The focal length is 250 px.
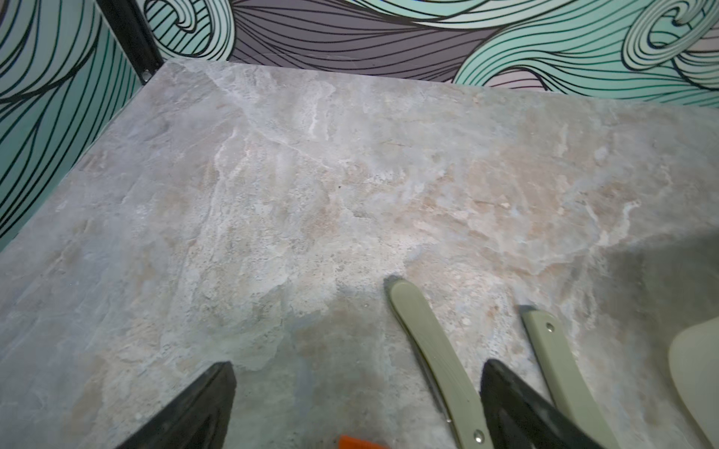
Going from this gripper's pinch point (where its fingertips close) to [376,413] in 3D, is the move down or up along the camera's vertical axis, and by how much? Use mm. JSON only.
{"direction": "down", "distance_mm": 44}

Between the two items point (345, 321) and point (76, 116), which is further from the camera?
point (76, 116)

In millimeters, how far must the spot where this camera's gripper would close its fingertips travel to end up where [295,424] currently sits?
67

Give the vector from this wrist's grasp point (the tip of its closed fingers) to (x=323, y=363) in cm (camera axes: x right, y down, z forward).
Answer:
(-1.9, 2.4, 5.5)

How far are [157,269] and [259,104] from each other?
0.660ft

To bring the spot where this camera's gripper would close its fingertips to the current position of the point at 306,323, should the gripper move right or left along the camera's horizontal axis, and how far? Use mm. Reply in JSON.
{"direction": "left", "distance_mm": 31}

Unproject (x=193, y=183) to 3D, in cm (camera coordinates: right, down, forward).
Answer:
(-14.0, -3.8, 21.9)

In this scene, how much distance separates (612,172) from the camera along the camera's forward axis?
277 mm

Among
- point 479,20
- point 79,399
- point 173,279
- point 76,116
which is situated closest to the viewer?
point 79,399

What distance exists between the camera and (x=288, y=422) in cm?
13.3

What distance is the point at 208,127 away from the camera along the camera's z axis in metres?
0.262

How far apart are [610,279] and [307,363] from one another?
0.241 metres

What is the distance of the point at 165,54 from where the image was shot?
34.6 cm

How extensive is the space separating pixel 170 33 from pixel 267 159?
25.5cm

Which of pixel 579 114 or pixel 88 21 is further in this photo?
pixel 579 114

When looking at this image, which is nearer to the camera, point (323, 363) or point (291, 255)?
point (323, 363)

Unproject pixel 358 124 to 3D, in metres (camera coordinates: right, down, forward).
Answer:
(0.004, -0.112, 0.287)

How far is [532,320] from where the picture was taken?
169 millimetres

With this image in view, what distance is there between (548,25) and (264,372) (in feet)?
1.671

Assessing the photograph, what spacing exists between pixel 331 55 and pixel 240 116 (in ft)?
0.544

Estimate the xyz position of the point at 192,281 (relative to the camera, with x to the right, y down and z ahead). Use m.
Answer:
(-0.110, 0.033, 0.171)

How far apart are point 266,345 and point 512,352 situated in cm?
15.6

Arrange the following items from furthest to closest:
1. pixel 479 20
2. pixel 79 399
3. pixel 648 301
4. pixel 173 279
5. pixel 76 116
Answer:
1. pixel 479 20
2. pixel 76 116
3. pixel 648 301
4. pixel 173 279
5. pixel 79 399

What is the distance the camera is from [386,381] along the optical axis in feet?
0.485

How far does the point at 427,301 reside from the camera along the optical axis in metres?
0.178

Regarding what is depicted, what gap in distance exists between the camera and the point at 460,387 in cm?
14.5

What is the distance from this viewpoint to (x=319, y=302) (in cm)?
17.0
